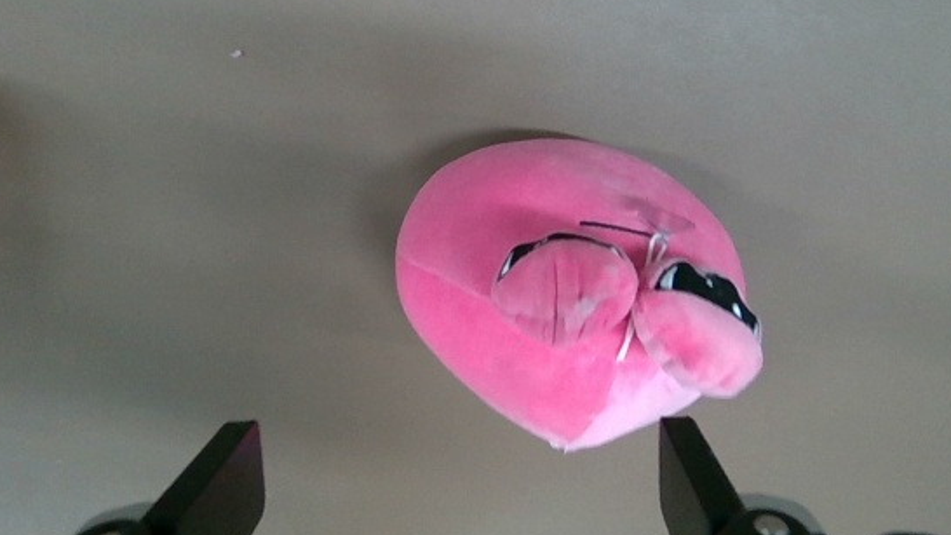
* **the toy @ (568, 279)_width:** 161 mm.
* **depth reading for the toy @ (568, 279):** 245 mm.
